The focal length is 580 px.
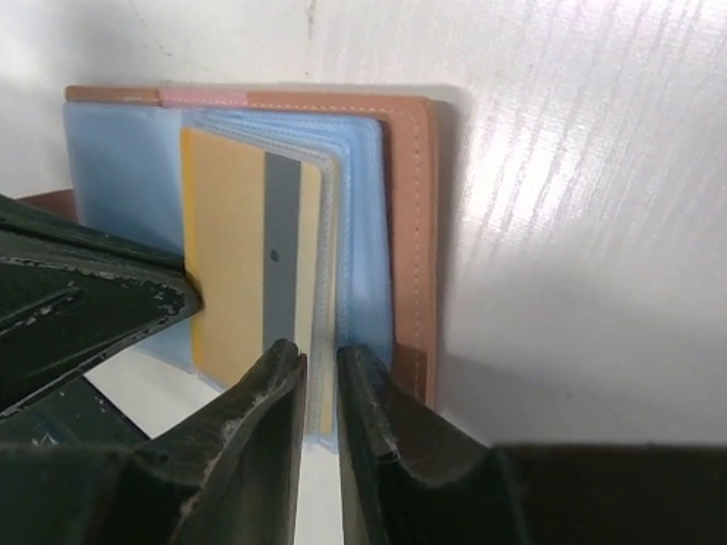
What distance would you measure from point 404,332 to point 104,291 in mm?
94

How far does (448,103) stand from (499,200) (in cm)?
2.4

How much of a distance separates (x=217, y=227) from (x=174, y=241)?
0.087ft

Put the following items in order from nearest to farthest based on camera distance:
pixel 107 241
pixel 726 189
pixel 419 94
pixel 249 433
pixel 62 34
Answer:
pixel 249 433
pixel 726 189
pixel 419 94
pixel 107 241
pixel 62 34

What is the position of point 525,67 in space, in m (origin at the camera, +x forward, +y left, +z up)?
(0.117, -0.033, 0.041)

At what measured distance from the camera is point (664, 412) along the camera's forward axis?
12.1 centimetres

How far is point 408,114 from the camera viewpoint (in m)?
0.129

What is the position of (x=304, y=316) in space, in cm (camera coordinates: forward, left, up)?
(16.1, 1.6, -1.2)

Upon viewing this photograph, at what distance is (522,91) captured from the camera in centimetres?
11.9

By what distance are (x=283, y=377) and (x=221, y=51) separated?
0.102 metres

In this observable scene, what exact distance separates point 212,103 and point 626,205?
113 millimetres

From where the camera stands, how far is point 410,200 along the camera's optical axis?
13.6 centimetres

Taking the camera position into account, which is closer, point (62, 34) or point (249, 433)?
point (249, 433)

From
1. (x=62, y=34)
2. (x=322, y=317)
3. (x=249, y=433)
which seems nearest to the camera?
(x=249, y=433)

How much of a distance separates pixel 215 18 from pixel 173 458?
13.3 cm

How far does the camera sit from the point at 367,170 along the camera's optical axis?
136 millimetres

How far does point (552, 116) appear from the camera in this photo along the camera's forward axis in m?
0.117

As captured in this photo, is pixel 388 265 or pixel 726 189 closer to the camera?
pixel 726 189

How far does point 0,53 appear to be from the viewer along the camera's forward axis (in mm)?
235

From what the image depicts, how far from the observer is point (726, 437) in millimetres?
116

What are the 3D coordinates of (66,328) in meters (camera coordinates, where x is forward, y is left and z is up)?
(0.172, 0.092, -0.017)

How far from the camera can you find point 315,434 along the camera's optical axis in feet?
0.585
